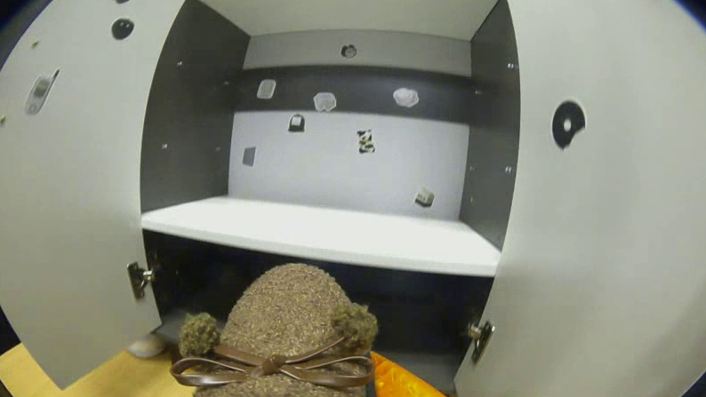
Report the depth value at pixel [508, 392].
It's about 16.4 cm away.
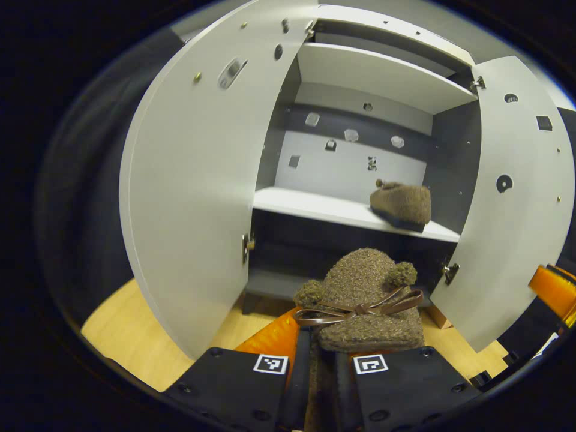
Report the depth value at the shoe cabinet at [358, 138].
It's about 55.4 cm away.
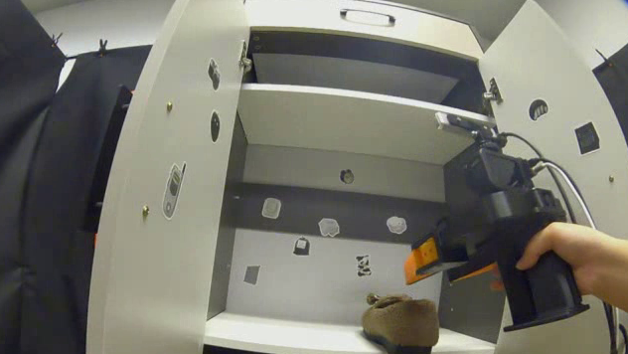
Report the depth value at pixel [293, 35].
It's about 64.1 cm away.
